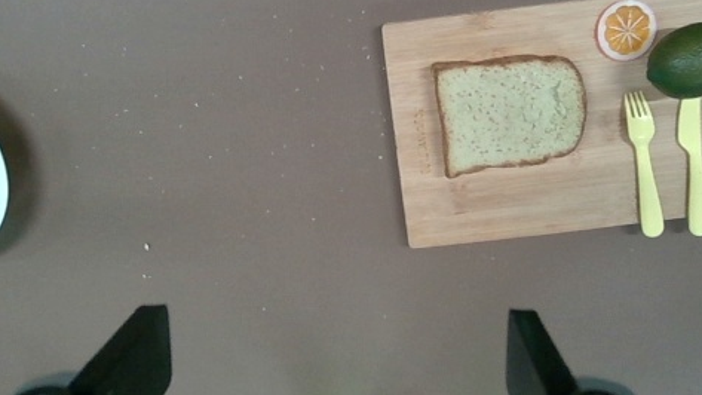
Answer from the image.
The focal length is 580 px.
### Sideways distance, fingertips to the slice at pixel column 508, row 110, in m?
0.136m to the right.

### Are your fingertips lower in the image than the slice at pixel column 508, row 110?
Yes.

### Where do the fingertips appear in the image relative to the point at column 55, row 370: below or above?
Above.

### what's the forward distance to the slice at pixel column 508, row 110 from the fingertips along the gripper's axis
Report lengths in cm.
Approximately 39.4cm.

